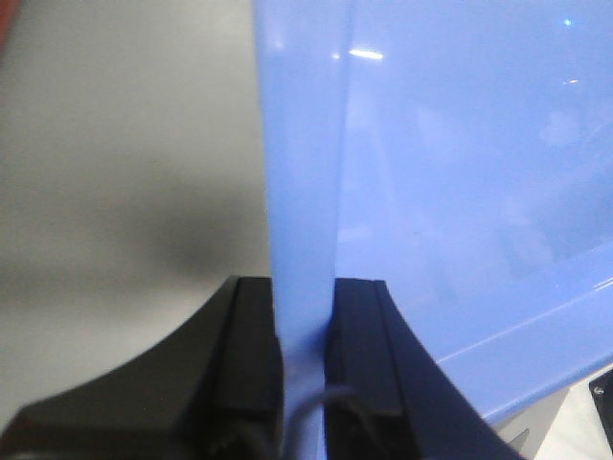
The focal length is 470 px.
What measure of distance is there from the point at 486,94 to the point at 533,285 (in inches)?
3.81

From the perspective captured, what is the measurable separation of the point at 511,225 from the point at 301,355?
18.0 cm

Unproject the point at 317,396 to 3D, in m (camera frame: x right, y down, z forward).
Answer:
(0.005, 0.040, 0.102)

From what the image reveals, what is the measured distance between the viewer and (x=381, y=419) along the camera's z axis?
0.067 m

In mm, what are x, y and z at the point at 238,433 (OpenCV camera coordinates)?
(-8, 33, 71)

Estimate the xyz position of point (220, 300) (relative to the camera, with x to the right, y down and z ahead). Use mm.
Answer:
(-15, 19, 98)

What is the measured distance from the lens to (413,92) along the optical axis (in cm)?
21.1

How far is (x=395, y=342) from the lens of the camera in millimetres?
87

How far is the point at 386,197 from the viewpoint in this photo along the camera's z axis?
21.9 centimetres

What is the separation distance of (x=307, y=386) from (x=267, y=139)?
11.8 centimetres

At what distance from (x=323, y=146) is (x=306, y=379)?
0.270 ft

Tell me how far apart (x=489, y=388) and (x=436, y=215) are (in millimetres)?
81

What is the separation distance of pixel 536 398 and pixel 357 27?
161mm

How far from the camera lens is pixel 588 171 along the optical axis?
0.256 meters

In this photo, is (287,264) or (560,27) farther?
(560,27)

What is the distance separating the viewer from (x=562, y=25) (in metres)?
0.235

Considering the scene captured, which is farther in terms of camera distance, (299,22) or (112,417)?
(299,22)

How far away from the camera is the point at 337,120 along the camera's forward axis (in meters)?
0.209

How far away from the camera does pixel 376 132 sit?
0.211 metres

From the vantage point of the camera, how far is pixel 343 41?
200mm

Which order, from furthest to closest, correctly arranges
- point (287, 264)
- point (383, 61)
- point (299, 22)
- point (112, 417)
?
1. point (383, 61)
2. point (299, 22)
3. point (287, 264)
4. point (112, 417)

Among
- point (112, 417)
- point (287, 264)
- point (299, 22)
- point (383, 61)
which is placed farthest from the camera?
point (383, 61)

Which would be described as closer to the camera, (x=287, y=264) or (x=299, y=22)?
(x=287, y=264)
